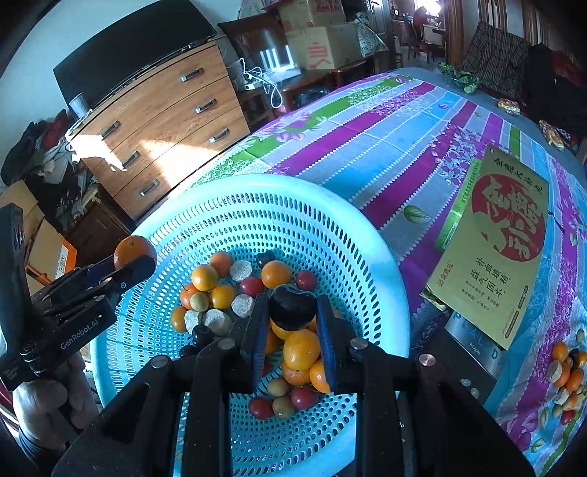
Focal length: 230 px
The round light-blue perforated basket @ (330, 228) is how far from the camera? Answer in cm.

23.4

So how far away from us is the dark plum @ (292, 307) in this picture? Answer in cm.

11.0

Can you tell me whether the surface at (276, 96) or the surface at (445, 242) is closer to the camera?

surface at (445, 242)

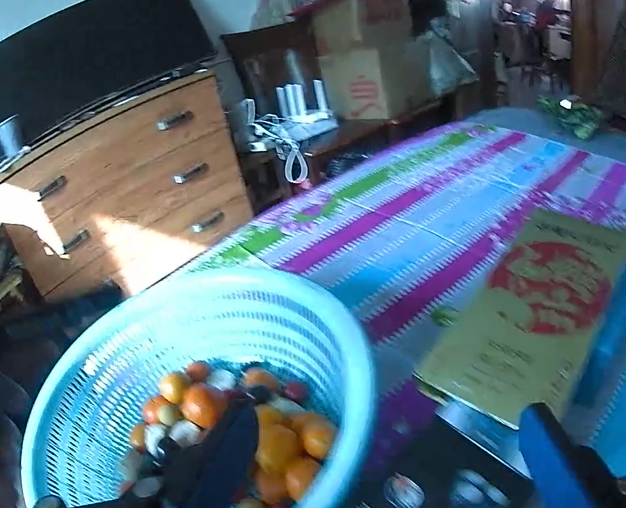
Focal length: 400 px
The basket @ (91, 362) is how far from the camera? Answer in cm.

38.4

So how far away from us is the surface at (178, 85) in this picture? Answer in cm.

110.0

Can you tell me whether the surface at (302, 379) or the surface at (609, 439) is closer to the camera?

surface at (609, 439)

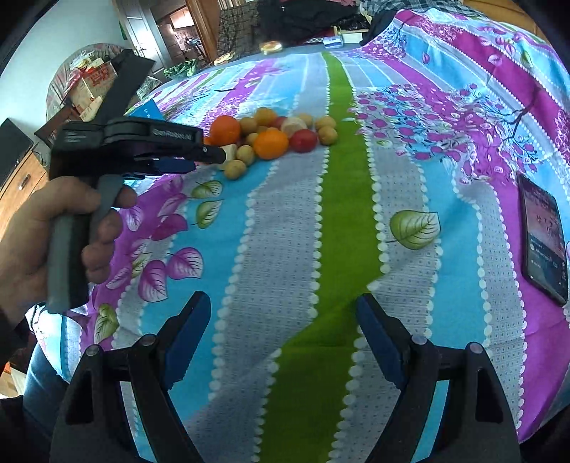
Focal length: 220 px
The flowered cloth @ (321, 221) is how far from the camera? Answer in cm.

17.0

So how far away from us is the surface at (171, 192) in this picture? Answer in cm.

24.7

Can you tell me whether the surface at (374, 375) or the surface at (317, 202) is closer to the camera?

surface at (374, 375)

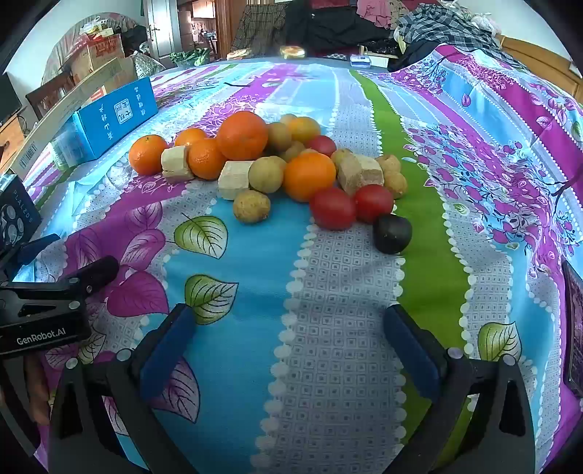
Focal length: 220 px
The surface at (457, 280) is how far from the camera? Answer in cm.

10.8

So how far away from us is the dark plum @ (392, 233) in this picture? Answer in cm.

12.1

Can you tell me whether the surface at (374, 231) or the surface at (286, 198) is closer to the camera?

surface at (374, 231)

